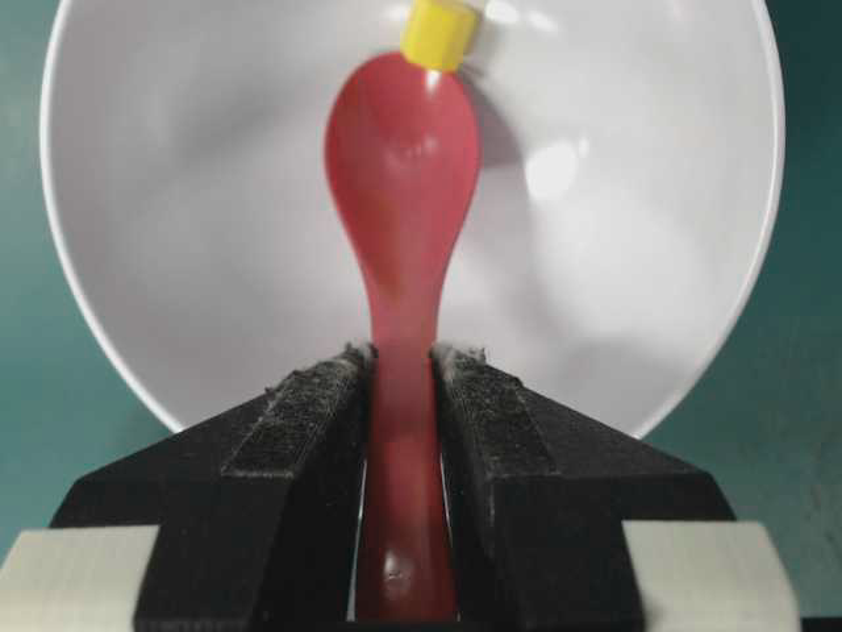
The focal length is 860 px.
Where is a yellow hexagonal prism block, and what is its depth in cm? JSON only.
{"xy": [441, 32], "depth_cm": 20.2}
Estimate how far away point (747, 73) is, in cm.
17.1
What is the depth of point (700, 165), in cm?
18.8
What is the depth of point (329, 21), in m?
0.223
